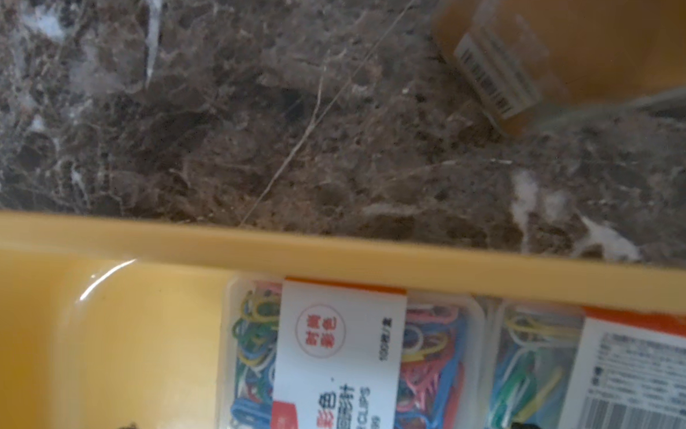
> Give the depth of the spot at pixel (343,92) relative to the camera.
12.3 cm.
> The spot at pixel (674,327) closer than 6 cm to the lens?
No.
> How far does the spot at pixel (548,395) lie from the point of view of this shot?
9.8 cm.
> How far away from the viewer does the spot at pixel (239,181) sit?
12.7 cm.
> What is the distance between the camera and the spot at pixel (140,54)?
12.5 cm.
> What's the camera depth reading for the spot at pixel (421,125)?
12.3 cm.
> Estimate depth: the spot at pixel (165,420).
12.9 cm.
